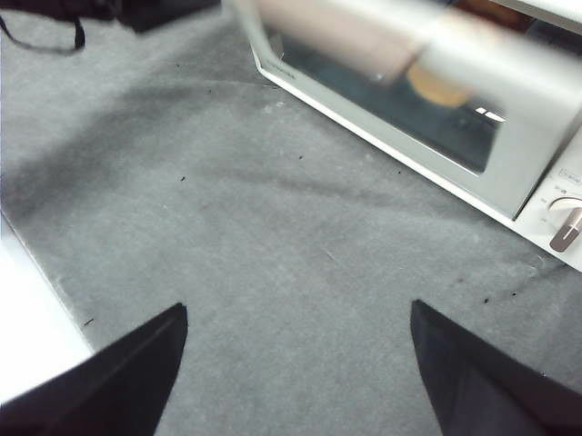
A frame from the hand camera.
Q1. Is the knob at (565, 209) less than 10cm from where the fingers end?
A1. No

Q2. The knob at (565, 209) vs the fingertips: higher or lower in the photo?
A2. Higher

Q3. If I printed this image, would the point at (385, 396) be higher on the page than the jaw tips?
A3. No

